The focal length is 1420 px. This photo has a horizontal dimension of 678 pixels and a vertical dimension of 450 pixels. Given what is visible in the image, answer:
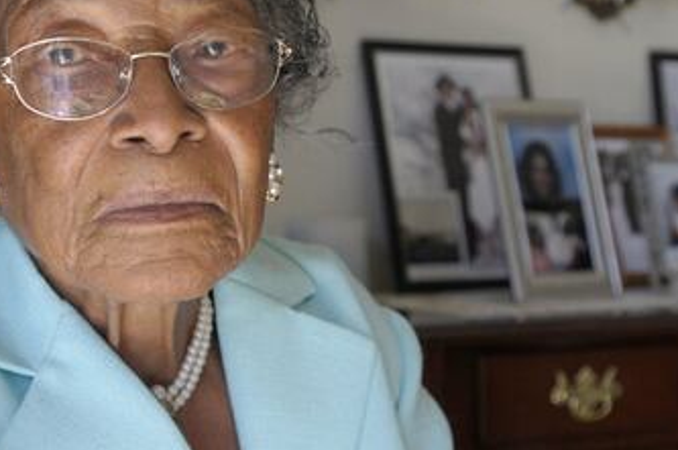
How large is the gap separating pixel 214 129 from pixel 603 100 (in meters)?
1.48

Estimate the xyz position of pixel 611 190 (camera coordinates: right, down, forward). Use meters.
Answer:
(0.44, -0.06, 2.33)

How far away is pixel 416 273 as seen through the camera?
218cm

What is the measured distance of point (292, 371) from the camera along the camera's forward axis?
129 centimetres

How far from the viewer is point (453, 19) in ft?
7.72

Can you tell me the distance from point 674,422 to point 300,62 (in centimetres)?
94

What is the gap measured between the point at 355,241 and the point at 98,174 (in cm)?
96

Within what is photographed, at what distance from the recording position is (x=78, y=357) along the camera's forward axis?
3.67ft

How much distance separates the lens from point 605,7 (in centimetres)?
248

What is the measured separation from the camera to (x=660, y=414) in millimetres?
1992

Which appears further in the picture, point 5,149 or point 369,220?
point 369,220

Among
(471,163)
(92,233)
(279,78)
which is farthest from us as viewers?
(471,163)

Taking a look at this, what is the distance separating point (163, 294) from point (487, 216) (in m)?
1.21

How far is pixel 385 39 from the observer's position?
227 cm

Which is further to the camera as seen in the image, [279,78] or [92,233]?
[279,78]

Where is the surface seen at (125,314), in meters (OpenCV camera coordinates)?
(-0.18, 0.08, 1.22)

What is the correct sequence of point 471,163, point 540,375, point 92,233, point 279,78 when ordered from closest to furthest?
point 92,233 < point 279,78 < point 540,375 < point 471,163

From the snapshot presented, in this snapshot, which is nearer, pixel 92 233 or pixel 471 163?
pixel 92 233

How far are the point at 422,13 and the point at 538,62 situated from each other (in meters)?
0.25

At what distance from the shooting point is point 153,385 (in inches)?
49.4

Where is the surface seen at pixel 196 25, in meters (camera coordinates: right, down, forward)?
(-0.12, -0.16, 1.16)

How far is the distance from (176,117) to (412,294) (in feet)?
3.63

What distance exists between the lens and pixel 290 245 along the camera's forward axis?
1443mm
